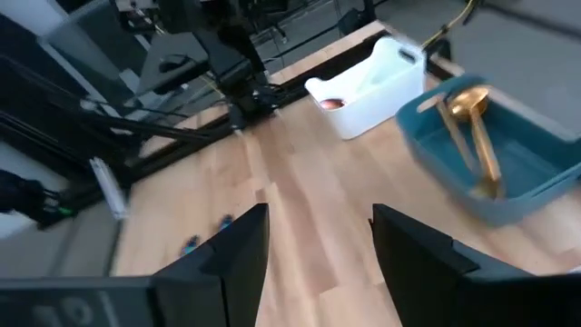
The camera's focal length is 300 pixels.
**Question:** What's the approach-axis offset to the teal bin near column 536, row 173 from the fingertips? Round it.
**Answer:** 0.25 metres ahead.

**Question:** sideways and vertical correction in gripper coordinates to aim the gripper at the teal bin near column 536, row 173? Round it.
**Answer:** The gripper should go 0.30 metres to the right and 0.09 metres down.

